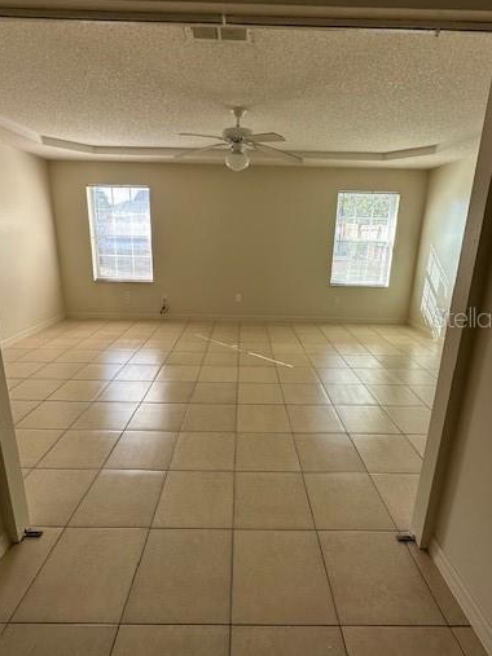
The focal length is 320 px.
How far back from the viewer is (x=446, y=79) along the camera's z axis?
219 cm

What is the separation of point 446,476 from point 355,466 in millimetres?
714

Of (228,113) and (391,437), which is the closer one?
(391,437)

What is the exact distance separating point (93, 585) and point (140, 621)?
0.25m

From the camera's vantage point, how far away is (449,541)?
1.36 meters

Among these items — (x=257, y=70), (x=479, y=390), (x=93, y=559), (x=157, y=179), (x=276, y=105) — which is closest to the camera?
(x=479, y=390)

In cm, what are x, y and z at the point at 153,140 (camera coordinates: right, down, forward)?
(-114, -231, 385)

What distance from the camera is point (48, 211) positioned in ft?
15.9

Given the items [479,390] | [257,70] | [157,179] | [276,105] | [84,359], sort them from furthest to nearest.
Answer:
[157,179], [84,359], [276,105], [257,70], [479,390]

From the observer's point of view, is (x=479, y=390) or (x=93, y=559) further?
(x=93, y=559)

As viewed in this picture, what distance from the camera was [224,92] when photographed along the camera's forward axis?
8.14 ft

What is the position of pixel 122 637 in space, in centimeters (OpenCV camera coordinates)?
(-43, 106, 114)

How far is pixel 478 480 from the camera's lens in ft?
3.94

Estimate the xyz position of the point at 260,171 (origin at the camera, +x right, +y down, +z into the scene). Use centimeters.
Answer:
(22, -240, 483)

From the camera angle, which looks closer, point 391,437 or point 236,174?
point 391,437

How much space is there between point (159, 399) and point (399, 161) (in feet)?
14.2

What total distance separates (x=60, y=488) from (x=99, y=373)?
1.66 meters

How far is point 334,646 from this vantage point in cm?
114

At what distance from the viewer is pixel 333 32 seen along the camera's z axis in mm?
1710

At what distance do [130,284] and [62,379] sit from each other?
2458 millimetres

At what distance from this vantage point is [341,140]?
370cm

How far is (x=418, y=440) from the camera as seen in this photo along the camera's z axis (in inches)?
91.3

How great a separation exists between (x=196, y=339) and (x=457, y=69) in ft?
12.1
